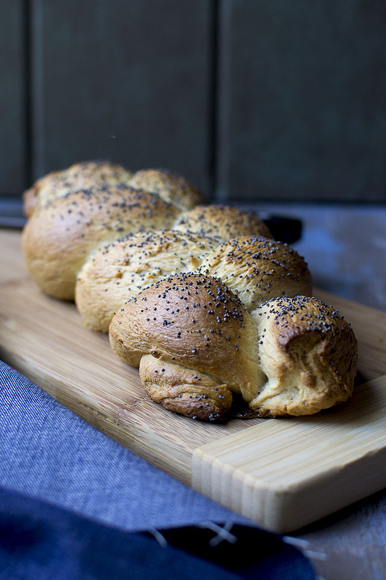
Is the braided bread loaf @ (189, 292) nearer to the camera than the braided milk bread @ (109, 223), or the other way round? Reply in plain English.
Should be the braided bread loaf.
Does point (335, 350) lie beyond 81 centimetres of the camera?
No.
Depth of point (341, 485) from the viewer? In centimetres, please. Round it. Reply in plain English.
36 centimetres.
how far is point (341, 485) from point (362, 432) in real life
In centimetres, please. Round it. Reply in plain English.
My estimate is 3 centimetres.
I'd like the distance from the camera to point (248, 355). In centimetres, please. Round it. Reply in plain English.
Roughly 40 centimetres.
